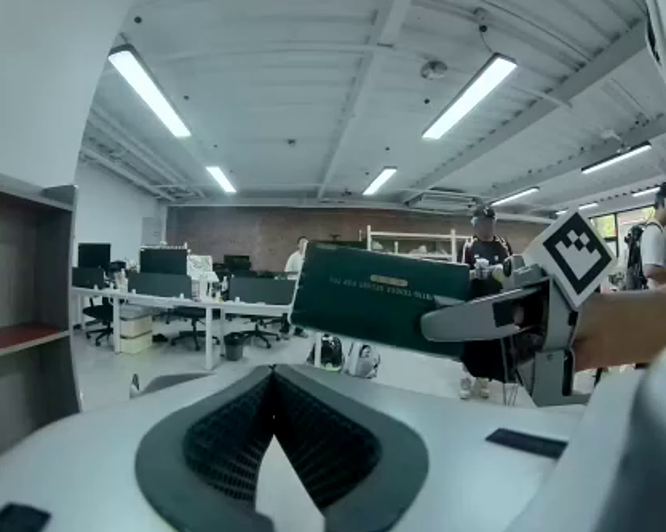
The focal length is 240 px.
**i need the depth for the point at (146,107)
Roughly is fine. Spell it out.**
One hundred seventy-seven centimetres

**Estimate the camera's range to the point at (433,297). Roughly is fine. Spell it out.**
Twenty-two centimetres

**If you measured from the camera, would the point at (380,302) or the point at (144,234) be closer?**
The point at (380,302)

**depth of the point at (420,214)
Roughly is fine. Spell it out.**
Five hundred fifty-two centimetres

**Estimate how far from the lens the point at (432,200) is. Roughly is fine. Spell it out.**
Five hundred twenty-two centimetres

